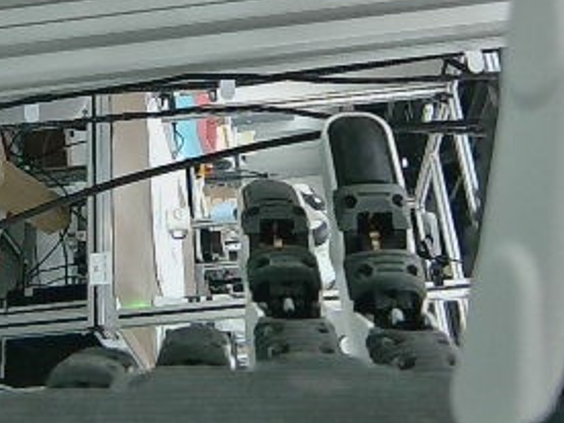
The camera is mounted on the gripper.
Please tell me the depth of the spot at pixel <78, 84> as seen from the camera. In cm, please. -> 49.0 centimeters.
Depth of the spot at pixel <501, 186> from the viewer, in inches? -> 2.9 inches.
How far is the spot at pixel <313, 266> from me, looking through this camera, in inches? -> 9.3 inches.
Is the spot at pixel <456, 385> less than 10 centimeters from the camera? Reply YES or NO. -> YES.
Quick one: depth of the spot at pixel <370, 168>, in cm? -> 24.1 centimeters.
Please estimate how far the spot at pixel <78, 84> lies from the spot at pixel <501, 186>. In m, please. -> 0.438 meters.
